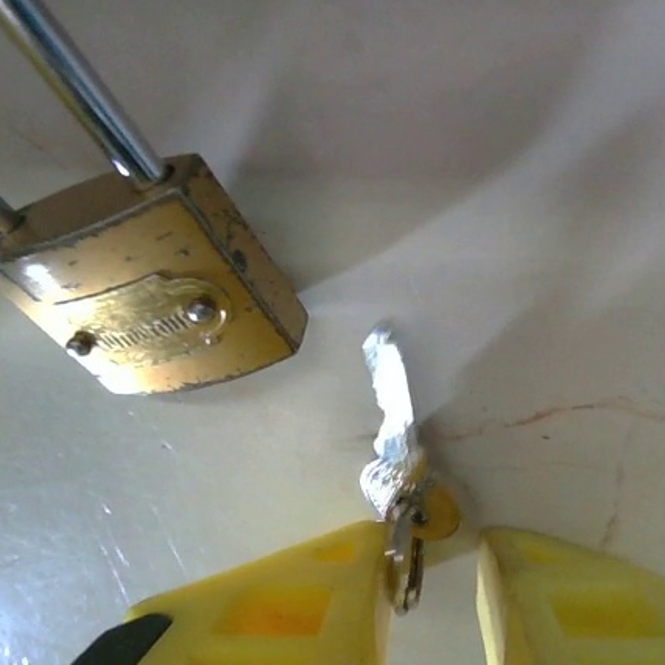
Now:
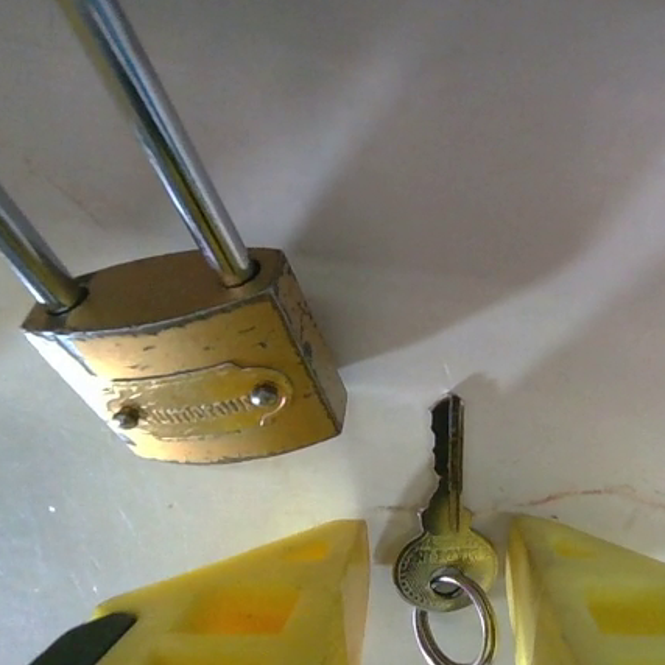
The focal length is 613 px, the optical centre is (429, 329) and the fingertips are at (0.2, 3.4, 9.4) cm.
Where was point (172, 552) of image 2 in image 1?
[171, 492]
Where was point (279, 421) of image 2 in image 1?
[225, 339]
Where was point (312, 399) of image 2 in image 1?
[255, 313]
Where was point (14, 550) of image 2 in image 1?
[34, 496]
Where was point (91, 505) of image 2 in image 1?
[92, 448]
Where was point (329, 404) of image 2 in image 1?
[277, 319]
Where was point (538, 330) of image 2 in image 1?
[504, 228]
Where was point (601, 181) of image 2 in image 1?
[554, 48]
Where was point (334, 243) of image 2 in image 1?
[279, 159]
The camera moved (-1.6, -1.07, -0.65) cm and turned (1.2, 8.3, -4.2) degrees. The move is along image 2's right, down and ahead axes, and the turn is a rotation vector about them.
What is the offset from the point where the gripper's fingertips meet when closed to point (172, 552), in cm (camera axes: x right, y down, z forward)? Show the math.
Same point in image 1: (171, 492)
Lens distortion: small
Without the rotation = (171, 492) rotated by (-1.2, -8.3, 4.2) degrees = (44, 495)
Disparity in x = 44 - 172 = -128 px
Pixels from centre = 44 - 429 = -385 px
Depth = (focal length · move right - pixels from centre · move ahead) / disparity = (613 · (-1.6) - (-385) · (-0.65)) / (-128) = (-980.8 - 250.25) / (-128) = -1231.05 / (-128) = 9.6 cm
Right of the camera = (x - centre x) · depth / focal length = (172 - 429) · 9.6 / 613 = -4.0 cm
Down from the camera = (y - centre y) · depth / focal length = (552 - 329) · 9.6 / 613 = 3.5 cm
From the fingertips = (right, down, depth) - fingertips = (-4.0, 3.5, 9.6) - (0.2, 3.4, 9.4) = (-4.2, 0.1, 0.2) cm
Would the fingertips close on that exact spot? maybe
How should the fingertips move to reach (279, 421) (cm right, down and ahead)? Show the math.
Same point in image 1: (225, 339)
Lens distortion: small
Without the rotation = (225, 339) rotated by (-1.2, -8.3, 4.2) degrees = (120, 334)
Disparity in x = 120 - 279 = -159 px
Pixels from centre = 120 - 429 = -309 px
Depth = (focal length · move right - pixels from centre · move ahead) / disparity = (613 · (-1.6) - (-309) · (-0.65)) / (-159) = (-980.8 - 200.85) / (-159) = -1181.65 / (-159) = 7.4 cm
Right of the camera = (x - centre x) · depth / focal length = (279 - 429) · 7.4 / 613 = -1.8 cm
Down from the camera = (y - centre y) · depth / focal length = (421 - 329) · 7.4 / 613 = 1.1 cm
From the fingertips = (right, down, depth) - fingertips = (-1.8, 1.1, 7.4) - (0.2, 3.4, 9.4) = (-2.0, -2.3, -2.0) cm
Would the fingertips close on that exact spot? no
